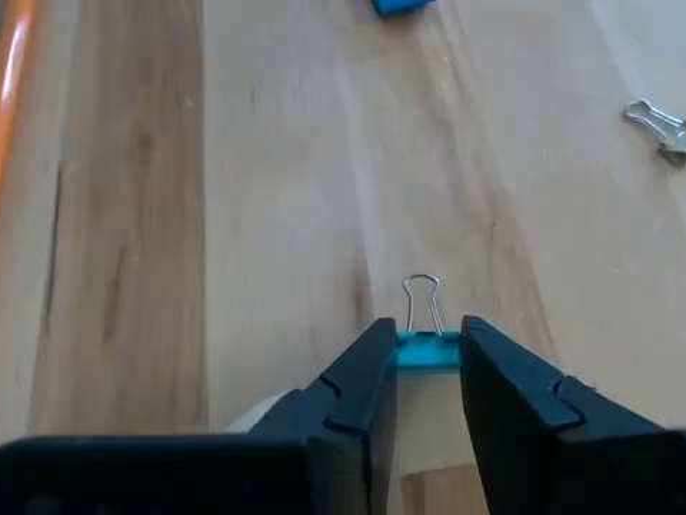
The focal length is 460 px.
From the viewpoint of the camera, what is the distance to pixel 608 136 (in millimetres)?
134

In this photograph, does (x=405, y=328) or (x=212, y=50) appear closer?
(x=405, y=328)

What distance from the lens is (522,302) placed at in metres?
0.119

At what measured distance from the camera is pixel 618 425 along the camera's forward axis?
0.057 meters

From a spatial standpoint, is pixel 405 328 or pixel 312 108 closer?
pixel 405 328

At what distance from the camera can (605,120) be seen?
0.448 ft

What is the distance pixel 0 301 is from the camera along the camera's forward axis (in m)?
0.134

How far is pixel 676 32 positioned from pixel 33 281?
0.214 meters

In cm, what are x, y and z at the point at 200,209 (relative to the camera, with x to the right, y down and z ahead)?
(-4.0, -1.4, 13.9)

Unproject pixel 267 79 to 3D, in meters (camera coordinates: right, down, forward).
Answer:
(-0.024, -0.058, 0.154)

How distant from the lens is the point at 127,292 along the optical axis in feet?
0.430

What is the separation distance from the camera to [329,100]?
149 millimetres

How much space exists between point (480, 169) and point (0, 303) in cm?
13.8

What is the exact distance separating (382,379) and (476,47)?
0.124 m

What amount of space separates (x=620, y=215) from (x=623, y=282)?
20 mm

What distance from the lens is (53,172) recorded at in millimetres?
148

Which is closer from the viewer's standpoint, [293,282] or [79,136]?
[293,282]

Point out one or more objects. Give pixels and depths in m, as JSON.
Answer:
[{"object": "small blue binder clip", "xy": [420, 352], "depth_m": 0.107}]
